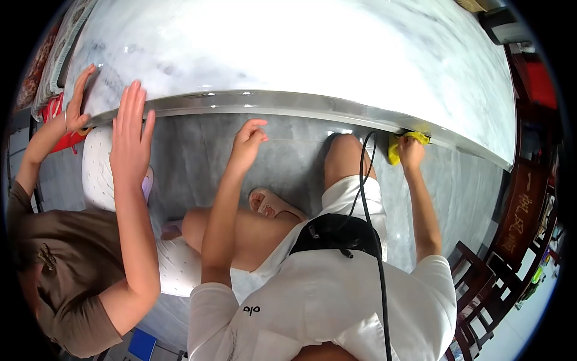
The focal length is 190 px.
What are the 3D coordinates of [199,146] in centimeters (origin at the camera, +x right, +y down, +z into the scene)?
(-34.2, -15.4, 64.9)

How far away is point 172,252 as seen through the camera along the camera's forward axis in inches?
15.81

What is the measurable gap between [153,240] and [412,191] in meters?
0.588

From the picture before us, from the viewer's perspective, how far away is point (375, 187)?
0.486 meters

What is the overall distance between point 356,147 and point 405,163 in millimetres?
166

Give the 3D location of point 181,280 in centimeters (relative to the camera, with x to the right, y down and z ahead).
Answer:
(-27.2, 23.9, 37.2)

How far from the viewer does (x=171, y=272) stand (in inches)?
14.70

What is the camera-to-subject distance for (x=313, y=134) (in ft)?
2.093

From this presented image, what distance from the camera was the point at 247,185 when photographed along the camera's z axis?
69.8cm

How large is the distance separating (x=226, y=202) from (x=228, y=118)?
1.379 feet

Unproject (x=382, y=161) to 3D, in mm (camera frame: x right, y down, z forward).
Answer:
(380, -103, 672)

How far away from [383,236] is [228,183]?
399 millimetres

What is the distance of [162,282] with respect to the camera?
1.216 feet

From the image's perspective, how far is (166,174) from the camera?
26.91 inches

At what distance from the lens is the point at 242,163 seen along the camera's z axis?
0.324 meters

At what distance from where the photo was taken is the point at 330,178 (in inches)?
21.57

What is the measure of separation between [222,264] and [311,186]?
44.6 centimetres
